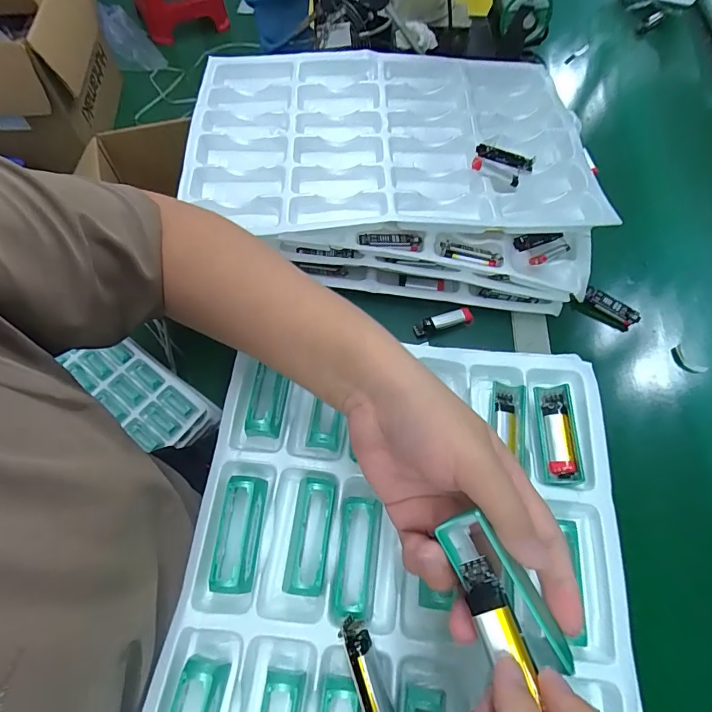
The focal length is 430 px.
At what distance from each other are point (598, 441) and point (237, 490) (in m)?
0.29

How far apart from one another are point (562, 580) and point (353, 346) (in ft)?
0.55

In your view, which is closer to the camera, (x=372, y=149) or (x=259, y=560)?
(x=259, y=560)

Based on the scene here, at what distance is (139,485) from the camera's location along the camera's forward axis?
0.951 feet

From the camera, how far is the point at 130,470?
0.29 meters

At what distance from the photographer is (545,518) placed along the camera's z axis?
231 millimetres

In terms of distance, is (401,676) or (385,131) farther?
(385,131)

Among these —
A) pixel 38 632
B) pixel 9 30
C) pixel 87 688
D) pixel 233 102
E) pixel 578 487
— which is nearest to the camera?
pixel 38 632

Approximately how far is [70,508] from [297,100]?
0.52 metres

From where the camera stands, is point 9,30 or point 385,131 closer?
point 385,131

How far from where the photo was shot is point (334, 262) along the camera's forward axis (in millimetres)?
498

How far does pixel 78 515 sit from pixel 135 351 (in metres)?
0.92

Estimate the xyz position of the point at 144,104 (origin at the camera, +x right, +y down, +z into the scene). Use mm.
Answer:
(-993, -1179, 2020)

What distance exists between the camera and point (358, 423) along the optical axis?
0.838 ft

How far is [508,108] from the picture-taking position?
558mm

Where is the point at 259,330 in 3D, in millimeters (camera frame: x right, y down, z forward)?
(-65, -17, 292)

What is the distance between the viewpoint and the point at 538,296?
496 mm

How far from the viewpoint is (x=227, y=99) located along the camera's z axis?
0.57 m

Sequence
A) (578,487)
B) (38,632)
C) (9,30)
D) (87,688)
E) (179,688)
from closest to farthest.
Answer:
1. (38,632)
2. (87,688)
3. (179,688)
4. (578,487)
5. (9,30)

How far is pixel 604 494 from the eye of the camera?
33.2 centimetres

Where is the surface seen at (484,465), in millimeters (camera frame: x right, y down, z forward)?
(61, 52, 205)

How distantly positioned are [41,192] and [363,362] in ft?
0.67

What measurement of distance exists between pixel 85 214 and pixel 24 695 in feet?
0.80
